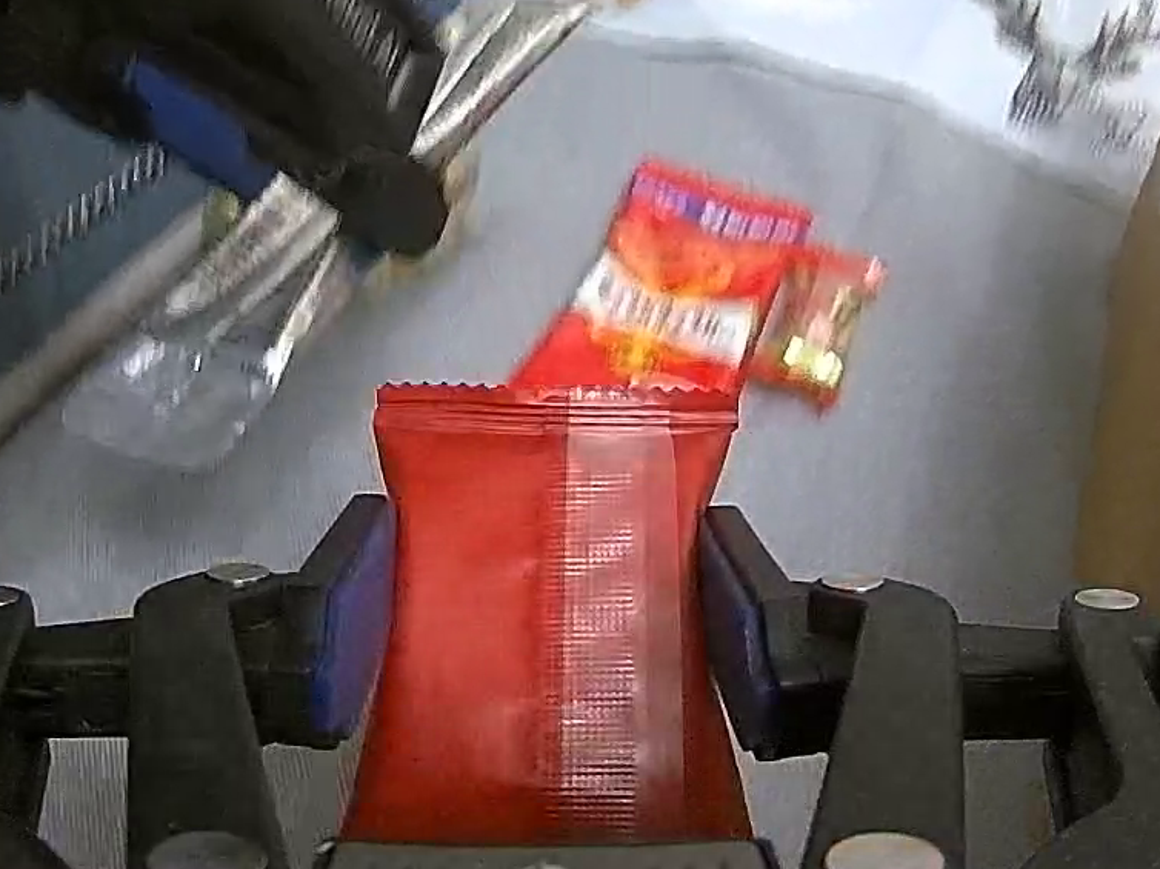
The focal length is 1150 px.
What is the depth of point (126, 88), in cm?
19.7
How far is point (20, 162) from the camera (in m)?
0.289
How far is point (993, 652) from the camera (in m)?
0.087
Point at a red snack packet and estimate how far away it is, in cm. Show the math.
Position in the image: (674, 300)
Opposite edges: (592, 268), (755, 337)
Span in the image = √((755 - 592)² + (337 - 268)²) = 177 px
Actual span ≈ 5.6 cm
Depth = focal length · actual span / span in the image = 1150 · 5.6 / 177 = 36.4 cm
